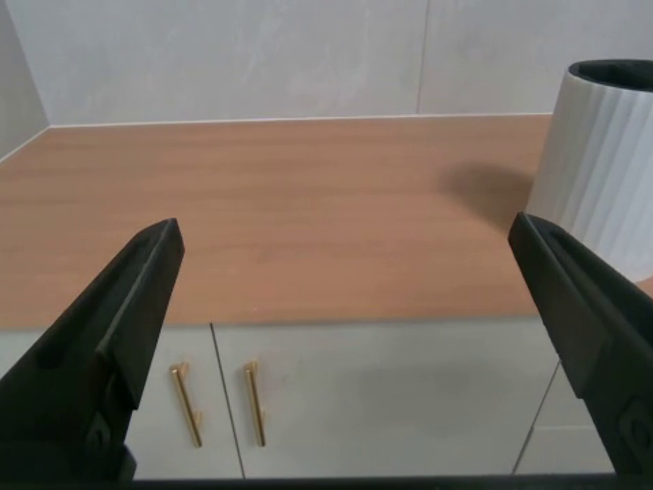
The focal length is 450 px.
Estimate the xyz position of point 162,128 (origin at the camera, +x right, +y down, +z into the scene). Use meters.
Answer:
(-0.335, -0.238, 0.895)

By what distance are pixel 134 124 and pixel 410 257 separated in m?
0.703

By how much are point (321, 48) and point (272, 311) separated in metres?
0.614

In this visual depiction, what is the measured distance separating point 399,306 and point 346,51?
23.99 inches

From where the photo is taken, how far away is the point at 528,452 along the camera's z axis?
63.8 centimetres

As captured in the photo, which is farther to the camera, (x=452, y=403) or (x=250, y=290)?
(x=452, y=403)

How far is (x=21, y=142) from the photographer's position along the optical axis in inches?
30.98

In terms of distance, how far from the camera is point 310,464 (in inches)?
25.16

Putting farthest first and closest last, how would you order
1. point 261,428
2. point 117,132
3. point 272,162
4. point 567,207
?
point 117,132, point 272,162, point 261,428, point 567,207

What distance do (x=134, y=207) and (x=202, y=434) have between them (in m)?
0.327

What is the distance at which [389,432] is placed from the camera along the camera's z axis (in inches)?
23.28

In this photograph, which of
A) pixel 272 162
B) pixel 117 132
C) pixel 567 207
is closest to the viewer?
pixel 567 207

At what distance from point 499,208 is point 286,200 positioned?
0.295 m

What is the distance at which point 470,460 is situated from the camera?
64.4 cm

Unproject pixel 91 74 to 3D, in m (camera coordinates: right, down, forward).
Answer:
(-0.464, -0.338, 0.858)

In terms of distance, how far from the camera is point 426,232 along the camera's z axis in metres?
0.557

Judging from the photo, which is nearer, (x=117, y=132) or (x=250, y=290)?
(x=250, y=290)

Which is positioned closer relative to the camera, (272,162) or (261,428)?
(261,428)

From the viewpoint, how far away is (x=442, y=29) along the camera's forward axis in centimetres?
85.0

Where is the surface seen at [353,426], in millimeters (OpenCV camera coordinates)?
(36, 241, 580)

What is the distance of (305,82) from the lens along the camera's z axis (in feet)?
2.930

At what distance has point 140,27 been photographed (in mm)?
817

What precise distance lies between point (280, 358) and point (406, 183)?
0.334 meters
